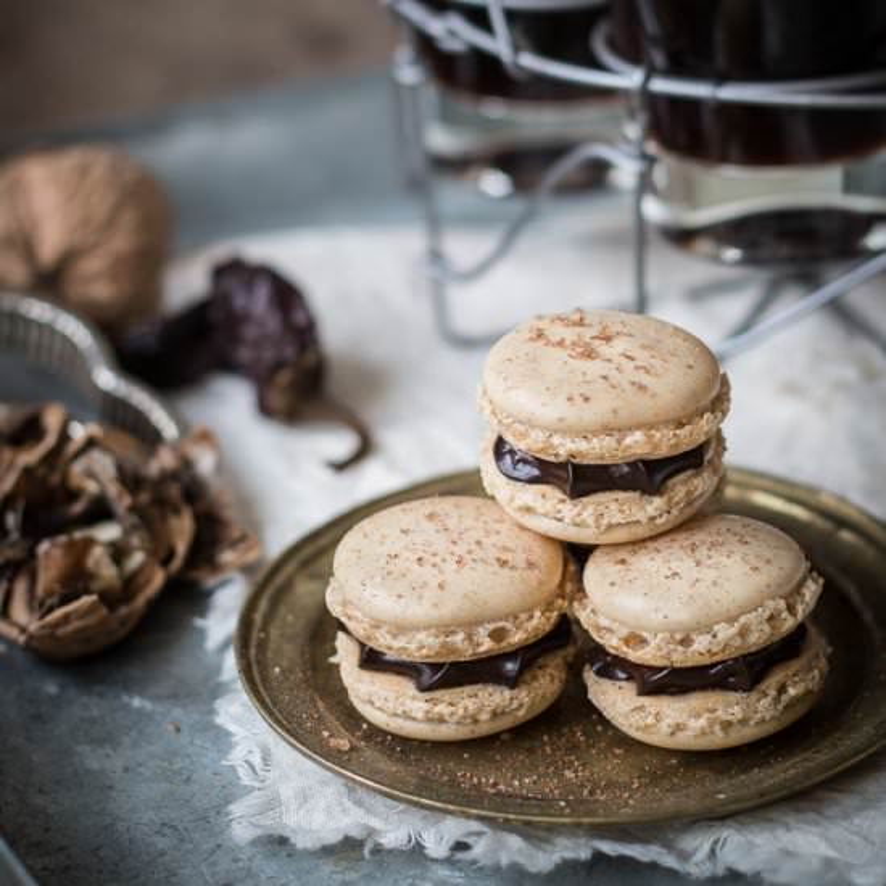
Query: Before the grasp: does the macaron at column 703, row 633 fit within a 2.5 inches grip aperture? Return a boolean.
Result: true
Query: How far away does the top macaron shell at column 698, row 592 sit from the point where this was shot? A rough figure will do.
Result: 16 inches
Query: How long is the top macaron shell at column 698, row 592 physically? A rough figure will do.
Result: 2 inches
